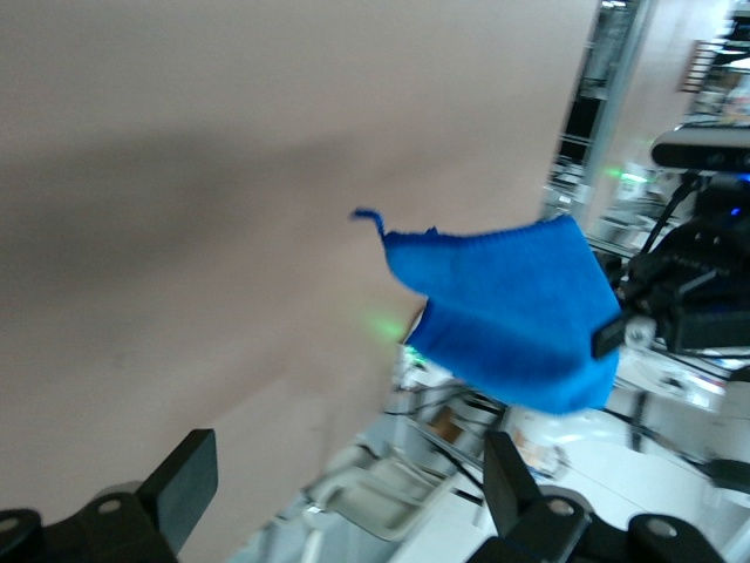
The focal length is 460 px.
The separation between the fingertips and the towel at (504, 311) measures 0.16 m.
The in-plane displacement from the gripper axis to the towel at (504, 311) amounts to 0.09 m to the right and 0.04 m up.
